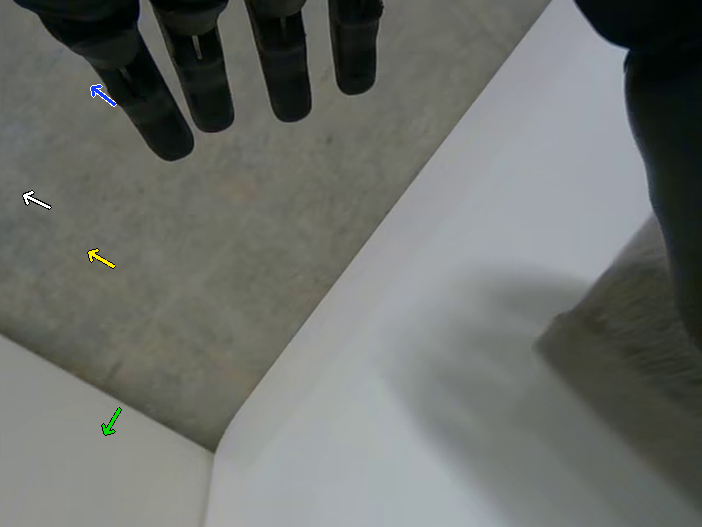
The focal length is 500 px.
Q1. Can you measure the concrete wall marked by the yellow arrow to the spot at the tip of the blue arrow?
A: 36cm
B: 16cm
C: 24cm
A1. B

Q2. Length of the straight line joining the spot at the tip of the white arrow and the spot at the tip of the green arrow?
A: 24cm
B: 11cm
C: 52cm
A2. A

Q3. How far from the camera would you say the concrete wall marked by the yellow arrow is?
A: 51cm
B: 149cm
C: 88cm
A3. A

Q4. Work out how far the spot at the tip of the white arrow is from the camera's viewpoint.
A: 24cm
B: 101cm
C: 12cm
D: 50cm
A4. D

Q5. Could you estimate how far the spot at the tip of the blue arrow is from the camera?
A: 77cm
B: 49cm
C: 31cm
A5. B

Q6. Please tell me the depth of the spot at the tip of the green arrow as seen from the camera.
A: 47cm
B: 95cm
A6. A

